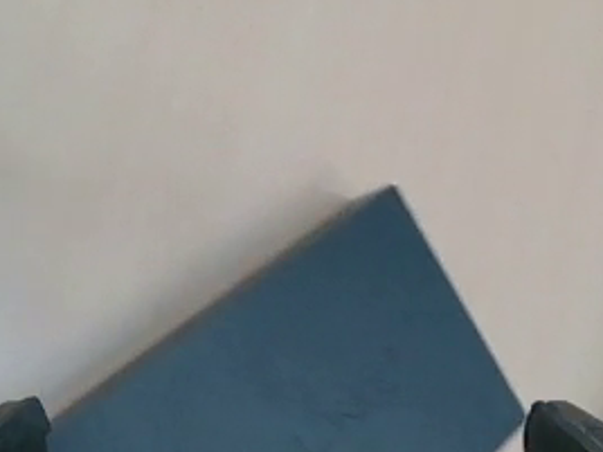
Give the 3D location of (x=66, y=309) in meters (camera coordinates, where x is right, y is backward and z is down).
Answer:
(-0.068, -0.257, 0.025)

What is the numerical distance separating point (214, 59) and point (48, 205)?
78 mm

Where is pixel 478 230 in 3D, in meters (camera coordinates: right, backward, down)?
(0.069, -0.346, 0.002)

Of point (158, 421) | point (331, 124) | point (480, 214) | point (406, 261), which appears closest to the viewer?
point (158, 421)

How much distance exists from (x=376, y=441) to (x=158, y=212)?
9.9 centimetres

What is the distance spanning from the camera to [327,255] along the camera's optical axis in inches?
10.93

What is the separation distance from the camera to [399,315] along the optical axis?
0.288 m

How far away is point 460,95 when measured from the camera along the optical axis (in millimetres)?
356

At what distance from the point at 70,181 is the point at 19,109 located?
2.5 centimetres

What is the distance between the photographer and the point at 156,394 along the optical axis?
0.238 m

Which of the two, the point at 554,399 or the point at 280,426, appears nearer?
the point at 280,426

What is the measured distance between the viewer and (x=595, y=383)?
362mm

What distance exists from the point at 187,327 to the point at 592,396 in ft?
0.628

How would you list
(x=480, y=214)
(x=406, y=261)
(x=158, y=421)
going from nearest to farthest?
(x=158, y=421) < (x=406, y=261) < (x=480, y=214)

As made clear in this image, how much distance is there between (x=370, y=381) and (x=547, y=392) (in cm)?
10.7

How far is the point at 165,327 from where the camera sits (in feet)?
0.890

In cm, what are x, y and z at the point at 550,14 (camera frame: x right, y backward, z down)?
(10.9, -39.3, -9.1)

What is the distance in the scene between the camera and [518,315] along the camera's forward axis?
1.142 feet

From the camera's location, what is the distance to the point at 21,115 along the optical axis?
0.263 m

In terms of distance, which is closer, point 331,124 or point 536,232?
point 331,124

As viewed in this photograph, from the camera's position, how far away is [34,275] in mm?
255

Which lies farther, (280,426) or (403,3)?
(403,3)

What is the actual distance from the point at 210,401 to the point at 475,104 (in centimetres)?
17.8
